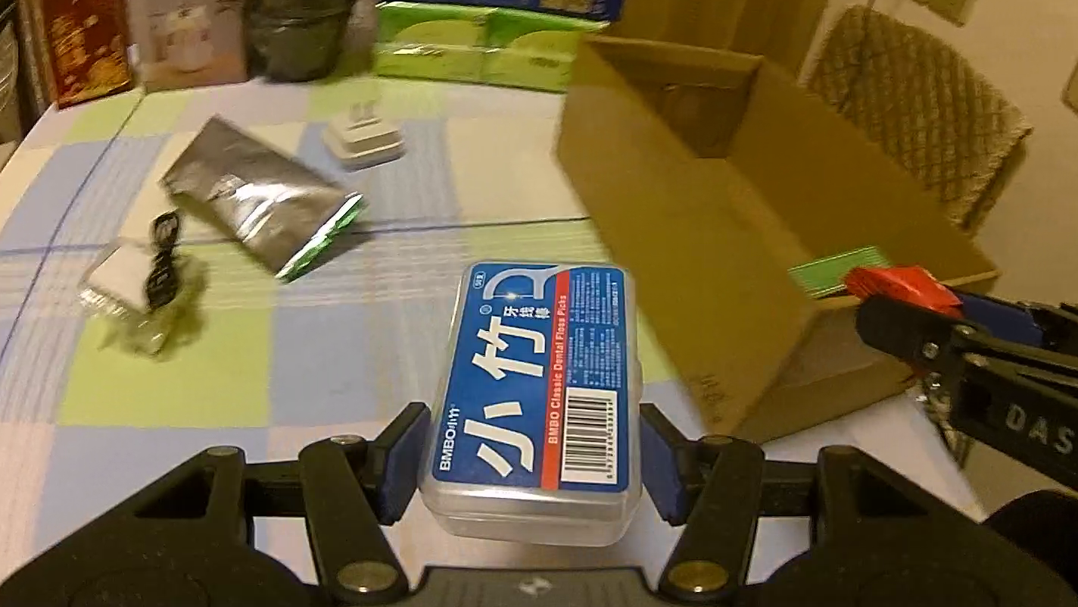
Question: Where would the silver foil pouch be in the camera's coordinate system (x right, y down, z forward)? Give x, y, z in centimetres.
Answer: (-18.1, -5.1, 37.0)

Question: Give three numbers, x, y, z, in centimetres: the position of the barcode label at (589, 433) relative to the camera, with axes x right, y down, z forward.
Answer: (1.3, 3.7, 13.4)

